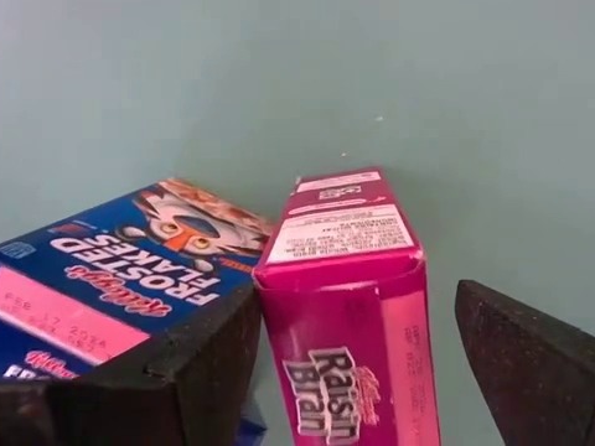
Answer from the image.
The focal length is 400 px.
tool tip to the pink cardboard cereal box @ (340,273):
1.8 centimetres
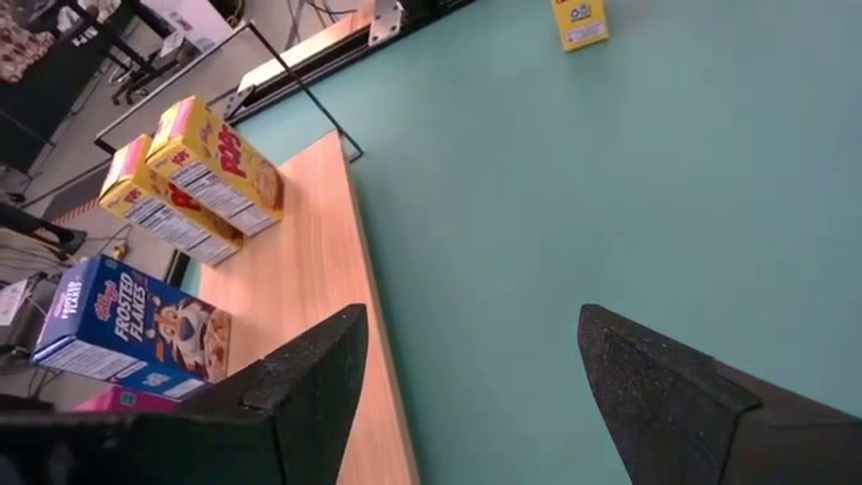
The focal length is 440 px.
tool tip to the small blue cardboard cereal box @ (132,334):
29.8 centimetres
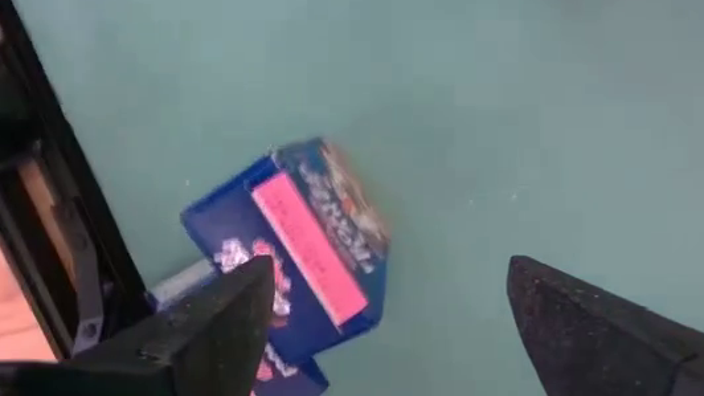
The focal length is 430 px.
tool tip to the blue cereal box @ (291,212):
5.1 centimetres
